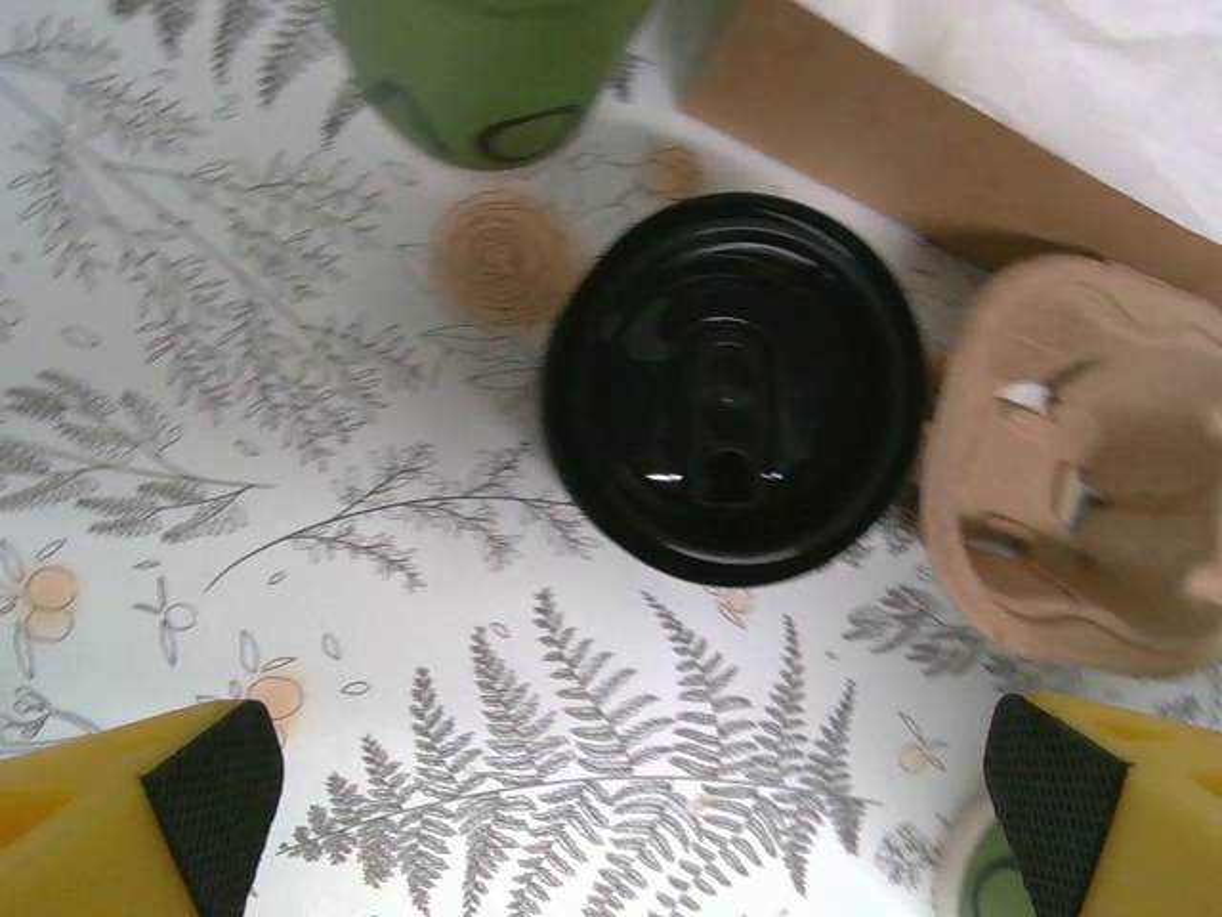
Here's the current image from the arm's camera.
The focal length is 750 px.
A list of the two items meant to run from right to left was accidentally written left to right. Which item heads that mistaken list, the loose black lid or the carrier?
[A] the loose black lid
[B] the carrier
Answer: [A]
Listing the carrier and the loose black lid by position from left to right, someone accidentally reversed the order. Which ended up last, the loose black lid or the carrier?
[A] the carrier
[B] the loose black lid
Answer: [B]
